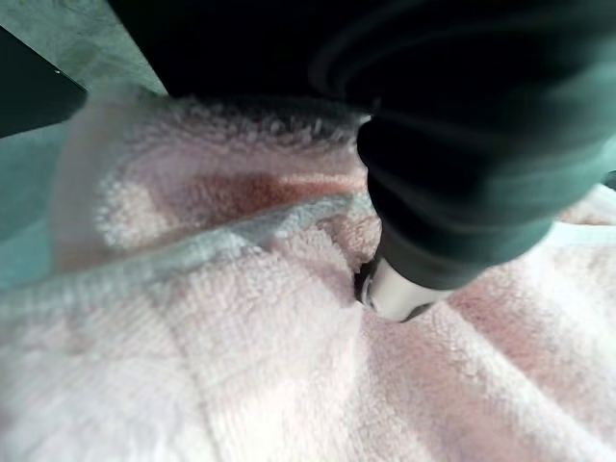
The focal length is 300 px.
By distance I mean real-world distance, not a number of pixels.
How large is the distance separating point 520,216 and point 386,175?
33 millimetres

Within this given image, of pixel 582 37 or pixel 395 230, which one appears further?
pixel 395 230

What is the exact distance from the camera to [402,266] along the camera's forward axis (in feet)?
0.272

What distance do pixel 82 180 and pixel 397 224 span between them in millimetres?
152

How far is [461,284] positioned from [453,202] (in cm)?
2.8

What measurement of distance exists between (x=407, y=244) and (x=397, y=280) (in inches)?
0.62

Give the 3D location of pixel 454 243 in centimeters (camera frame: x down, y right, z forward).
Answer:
(-0.1, 3.4, 7.3)

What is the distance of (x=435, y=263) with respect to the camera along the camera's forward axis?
76 millimetres

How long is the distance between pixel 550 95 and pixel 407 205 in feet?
0.114

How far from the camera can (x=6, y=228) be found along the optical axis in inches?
10.16

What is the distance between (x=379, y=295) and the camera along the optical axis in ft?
0.308

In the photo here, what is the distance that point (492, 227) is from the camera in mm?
72

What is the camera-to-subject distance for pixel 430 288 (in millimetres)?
86

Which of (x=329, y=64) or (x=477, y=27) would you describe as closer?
(x=477, y=27)

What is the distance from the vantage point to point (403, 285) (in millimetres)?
88

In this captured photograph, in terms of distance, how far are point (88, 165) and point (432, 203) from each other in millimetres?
159

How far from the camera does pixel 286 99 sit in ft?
0.342

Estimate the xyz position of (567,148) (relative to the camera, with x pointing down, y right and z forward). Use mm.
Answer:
(-19, 48, 58)

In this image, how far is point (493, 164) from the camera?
0.206 ft

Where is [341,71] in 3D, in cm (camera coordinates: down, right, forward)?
(-4.4, 0.6, 7.5)
